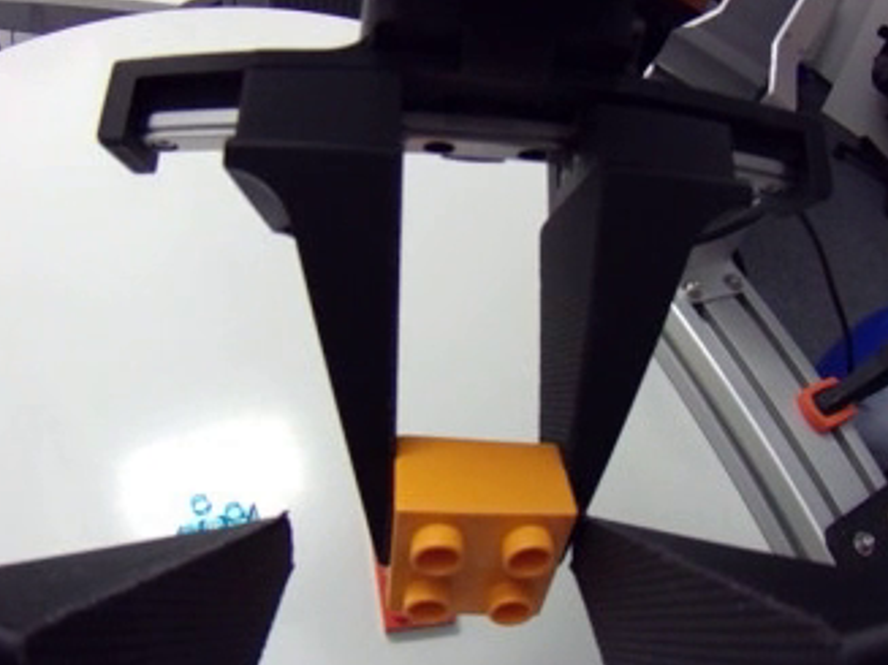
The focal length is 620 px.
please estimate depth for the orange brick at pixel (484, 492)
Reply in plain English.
The camera sees the orange brick at pixel (484, 492) at a depth of 10.3 centimeters.
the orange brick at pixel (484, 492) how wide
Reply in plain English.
The orange brick at pixel (484, 492) measures 3.0 centimeters across.
